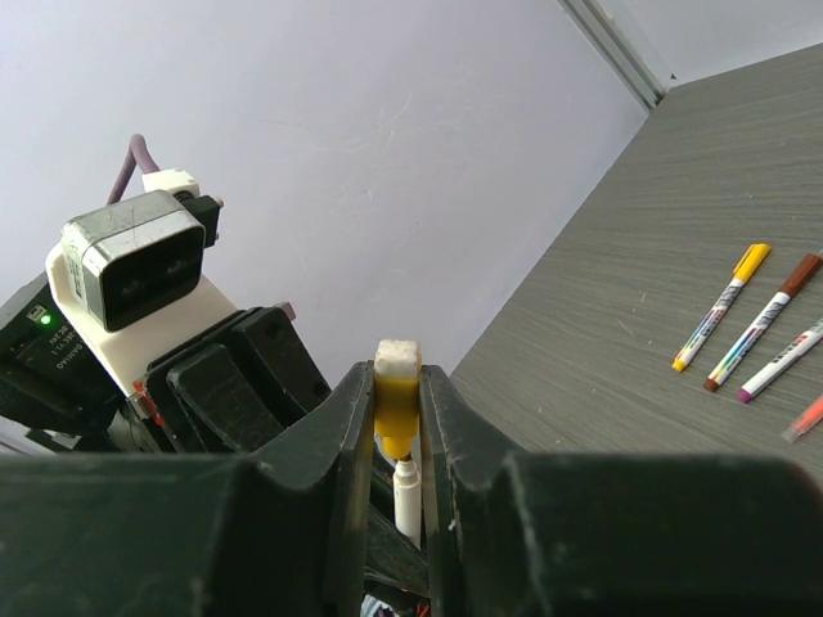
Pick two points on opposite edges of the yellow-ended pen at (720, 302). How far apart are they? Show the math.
Physical span ≈ 14.1 cm
Opposite edges: (674, 368), (763, 243)
Apparent span = sqrt((763 - 674)^2 + (368 - 243)^2) = 153 px
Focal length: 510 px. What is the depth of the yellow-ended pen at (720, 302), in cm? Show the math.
Depth = focal length * physical span / apparent span = 510 * 14.1 / 153 = 47.0 cm
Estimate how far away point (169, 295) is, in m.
0.203
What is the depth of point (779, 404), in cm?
36.7
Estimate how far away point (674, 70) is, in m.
0.780
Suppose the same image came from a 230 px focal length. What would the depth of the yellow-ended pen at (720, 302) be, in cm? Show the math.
Depth = focal length * physical span / apparent span = 230 * 14.1 / 153 = 21.2 cm
